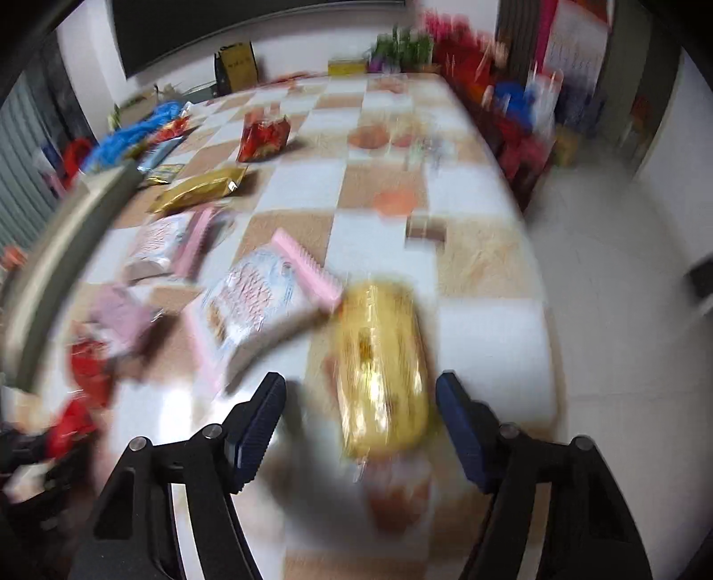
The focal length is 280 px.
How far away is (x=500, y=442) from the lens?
2.66 inches

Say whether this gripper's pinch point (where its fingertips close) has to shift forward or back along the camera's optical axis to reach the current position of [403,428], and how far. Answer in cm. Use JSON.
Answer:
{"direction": "back", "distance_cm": 3.0}

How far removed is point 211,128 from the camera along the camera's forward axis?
279mm

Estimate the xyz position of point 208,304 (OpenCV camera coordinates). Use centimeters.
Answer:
(-7.8, 0.0, 12.6)

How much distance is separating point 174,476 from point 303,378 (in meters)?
0.075

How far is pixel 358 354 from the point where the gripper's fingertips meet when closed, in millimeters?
21

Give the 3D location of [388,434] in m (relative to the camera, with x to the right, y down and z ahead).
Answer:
(0.011, 0.050, 0.098)

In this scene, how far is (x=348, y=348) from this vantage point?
4.61 inches

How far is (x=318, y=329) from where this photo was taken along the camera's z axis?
0.443 ft

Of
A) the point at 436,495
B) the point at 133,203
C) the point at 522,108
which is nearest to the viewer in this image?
the point at 436,495

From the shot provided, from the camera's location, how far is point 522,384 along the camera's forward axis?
0.370ft

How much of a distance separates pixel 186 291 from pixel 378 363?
129 mm

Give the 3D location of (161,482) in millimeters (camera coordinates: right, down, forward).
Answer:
(-60, 54, 54)

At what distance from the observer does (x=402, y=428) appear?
0.099 metres

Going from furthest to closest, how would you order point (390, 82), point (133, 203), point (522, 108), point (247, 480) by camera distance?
point (522, 108) → point (390, 82) → point (133, 203) → point (247, 480)

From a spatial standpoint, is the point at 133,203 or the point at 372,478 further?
the point at 133,203

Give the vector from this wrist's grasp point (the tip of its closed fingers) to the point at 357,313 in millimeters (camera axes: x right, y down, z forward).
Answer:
(-2, -32, -5)

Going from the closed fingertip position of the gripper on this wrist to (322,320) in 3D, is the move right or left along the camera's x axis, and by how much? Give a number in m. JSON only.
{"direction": "left", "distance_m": 0.020}

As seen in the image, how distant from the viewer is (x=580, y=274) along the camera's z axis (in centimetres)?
77.9

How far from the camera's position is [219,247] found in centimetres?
16.6

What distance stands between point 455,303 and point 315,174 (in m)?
0.146

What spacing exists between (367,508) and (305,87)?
49.4 cm

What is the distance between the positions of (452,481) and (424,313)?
0.271ft

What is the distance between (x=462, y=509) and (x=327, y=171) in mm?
234

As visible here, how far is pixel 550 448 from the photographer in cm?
6.3

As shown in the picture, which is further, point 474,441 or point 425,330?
point 425,330
